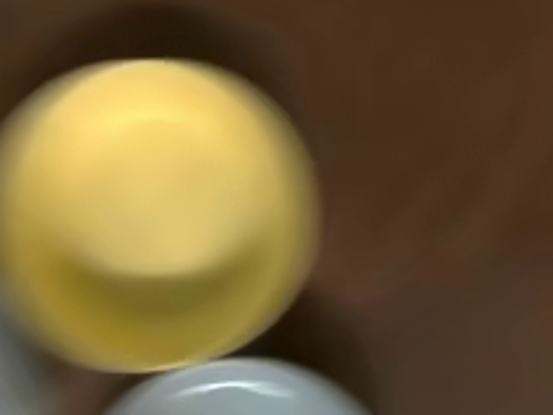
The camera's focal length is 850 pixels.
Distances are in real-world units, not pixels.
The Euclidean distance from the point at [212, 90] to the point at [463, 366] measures 159 millimetres.
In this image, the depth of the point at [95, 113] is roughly 361 millimetres.
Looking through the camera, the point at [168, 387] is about 367 millimetres away.
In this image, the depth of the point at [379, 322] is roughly 373 millimetres.
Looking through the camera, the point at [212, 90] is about 359 millimetres away.
